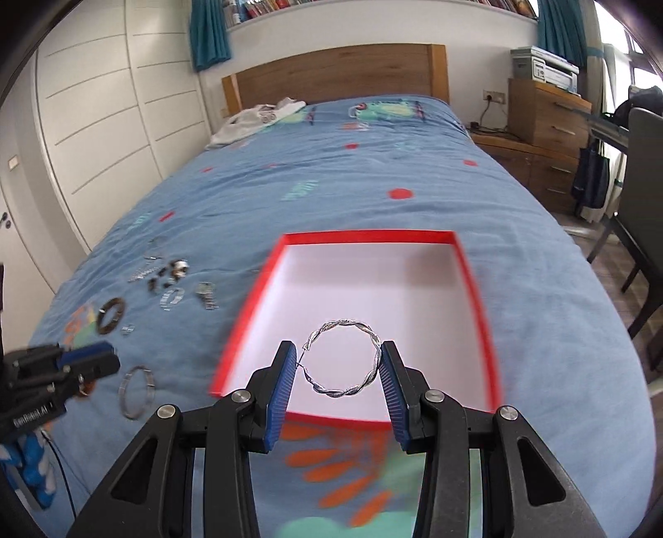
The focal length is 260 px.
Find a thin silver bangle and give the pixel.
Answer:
(135,391)

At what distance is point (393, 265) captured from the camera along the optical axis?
0.290 m

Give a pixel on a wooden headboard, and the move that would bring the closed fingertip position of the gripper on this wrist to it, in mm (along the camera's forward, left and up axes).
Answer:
(336, 73), offset (1112, 10, 1391)

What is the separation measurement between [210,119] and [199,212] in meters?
1.821

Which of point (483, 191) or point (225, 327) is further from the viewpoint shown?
point (483, 191)

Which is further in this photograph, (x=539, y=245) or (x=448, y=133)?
(x=448, y=133)

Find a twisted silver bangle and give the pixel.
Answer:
(342, 358)

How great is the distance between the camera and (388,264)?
0.960 ft

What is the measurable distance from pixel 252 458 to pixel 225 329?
13.8cm

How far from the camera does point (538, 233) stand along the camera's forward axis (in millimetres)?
302

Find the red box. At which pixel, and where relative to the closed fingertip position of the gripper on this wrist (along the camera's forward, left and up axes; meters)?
(473, 291), offset (0.075, -0.119, 0.028)

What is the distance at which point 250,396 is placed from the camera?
0.244 ft

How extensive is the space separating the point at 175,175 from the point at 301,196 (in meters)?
0.878

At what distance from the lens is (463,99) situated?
4.013ft

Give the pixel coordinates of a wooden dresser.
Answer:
[547,133]

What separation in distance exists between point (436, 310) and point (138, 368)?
352mm

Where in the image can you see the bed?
(373, 174)

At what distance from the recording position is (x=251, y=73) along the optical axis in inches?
50.70

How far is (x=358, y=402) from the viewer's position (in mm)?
188

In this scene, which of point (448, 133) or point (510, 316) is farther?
point (448, 133)

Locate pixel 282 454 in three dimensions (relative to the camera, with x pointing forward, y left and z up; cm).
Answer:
(16.1, 4.3, -13.3)

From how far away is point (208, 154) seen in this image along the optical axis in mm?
1085

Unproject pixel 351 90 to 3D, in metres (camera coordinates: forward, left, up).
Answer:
(1.310, -0.087, 1.247)
